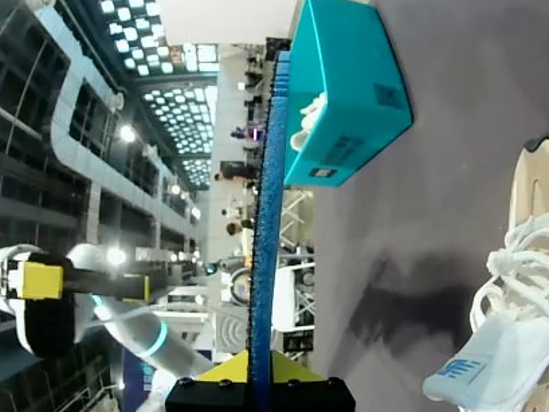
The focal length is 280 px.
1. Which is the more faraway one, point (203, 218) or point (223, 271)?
point (203, 218)
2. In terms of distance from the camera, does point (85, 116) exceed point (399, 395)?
yes
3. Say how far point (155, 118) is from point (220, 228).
3.81 m
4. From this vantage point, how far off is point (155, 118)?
7.44 m
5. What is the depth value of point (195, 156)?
7.92 m
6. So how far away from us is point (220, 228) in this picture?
7.04 m
